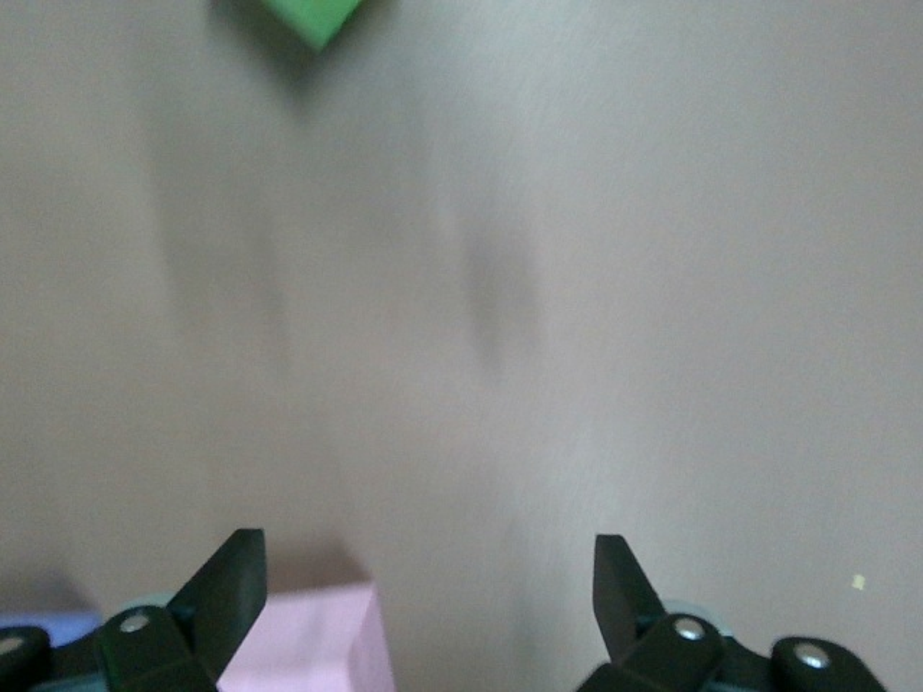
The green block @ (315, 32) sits 23 cm from the camera.
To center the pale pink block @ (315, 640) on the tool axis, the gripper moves 5 cm left and 6 cm down.
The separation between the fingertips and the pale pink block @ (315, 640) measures 10 cm.
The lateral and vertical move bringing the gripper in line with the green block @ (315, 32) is 5 cm left and 19 cm up.
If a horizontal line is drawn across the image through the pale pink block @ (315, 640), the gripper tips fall above it.
